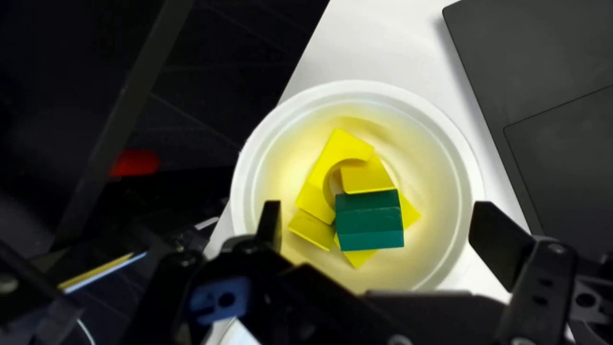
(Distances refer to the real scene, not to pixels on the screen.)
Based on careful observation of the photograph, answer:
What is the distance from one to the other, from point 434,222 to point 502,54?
13.0cm

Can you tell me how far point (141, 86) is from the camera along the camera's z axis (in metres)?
0.14

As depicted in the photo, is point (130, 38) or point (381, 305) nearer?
point (381, 305)

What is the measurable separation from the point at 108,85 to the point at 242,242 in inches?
3.25

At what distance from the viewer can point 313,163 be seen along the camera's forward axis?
0.26 meters

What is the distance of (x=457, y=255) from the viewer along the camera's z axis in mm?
216

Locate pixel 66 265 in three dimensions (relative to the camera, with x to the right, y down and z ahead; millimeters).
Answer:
(-98, 37, 142)

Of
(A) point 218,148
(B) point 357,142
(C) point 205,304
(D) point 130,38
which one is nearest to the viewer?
(C) point 205,304

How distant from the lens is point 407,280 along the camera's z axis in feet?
0.76

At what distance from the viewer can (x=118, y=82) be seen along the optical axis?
13.6 cm

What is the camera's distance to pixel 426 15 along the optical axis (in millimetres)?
261

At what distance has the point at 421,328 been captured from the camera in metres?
0.08

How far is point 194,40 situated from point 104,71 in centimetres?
104.9

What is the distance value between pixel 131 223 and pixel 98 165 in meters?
0.05

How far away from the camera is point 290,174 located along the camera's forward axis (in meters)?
0.26

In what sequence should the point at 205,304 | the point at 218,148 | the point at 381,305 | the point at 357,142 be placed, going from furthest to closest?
the point at 218,148 → the point at 357,142 → the point at 205,304 → the point at 381,305

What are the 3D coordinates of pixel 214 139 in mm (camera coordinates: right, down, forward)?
(-294, -107, 1091)

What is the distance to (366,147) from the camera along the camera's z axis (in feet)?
0.78

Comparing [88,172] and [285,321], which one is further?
[88,172]

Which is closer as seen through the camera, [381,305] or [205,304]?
[381,305]

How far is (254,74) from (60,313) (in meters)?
1.02

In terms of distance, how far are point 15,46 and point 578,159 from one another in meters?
0.33

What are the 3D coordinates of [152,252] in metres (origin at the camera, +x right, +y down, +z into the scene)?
(-0.081, 0.040, 0.181)
